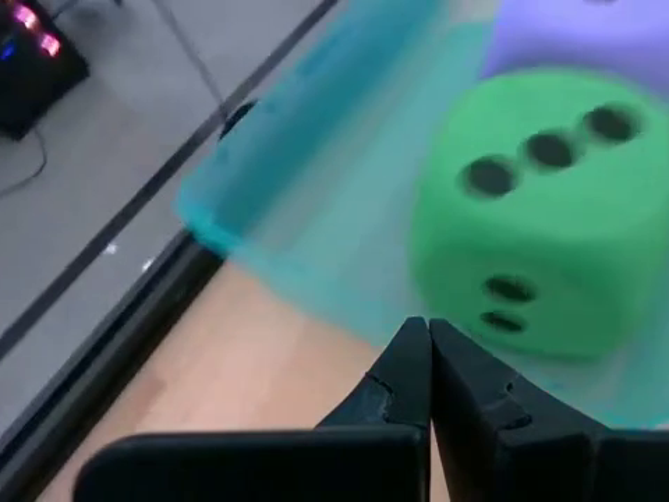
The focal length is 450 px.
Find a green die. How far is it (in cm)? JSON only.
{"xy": [554, 180], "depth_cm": 13.6}
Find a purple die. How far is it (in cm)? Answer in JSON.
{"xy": [634, 39], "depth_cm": 17.0}
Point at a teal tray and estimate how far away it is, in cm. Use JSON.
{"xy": [296, 200], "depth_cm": 25.2}
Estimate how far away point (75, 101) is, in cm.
179.7
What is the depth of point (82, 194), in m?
1.502
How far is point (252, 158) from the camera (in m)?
0.226
